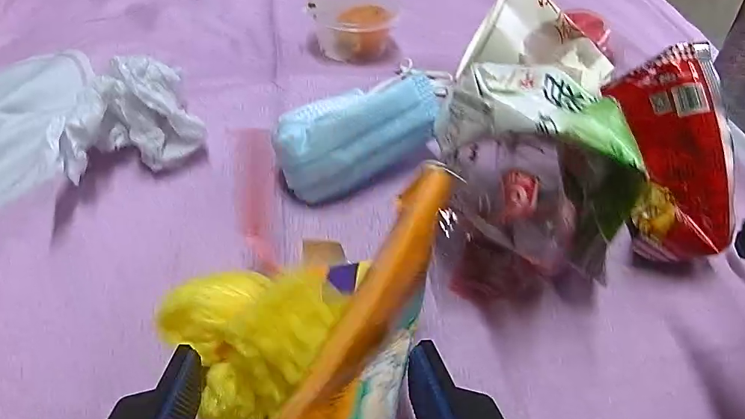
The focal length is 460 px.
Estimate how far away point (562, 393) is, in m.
0.141
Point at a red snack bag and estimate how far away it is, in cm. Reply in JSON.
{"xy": [681, 218], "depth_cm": 15.7}
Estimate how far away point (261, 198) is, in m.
0.189
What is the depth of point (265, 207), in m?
0.186
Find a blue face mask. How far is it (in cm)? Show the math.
Position in the image: (336, 143)
Opposite edges: (345, 93), (373, 178)
Apparent span = sqrt((373 - 345)**2 + (178 - 93)**2) = 89 px
Real span ~ 3.7 cm
Depth = focal length * real span / apparent span = 460 * 3.7 / 89 = 19.1 cm
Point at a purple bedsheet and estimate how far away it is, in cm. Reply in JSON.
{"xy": [50, 301], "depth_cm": 15.5}
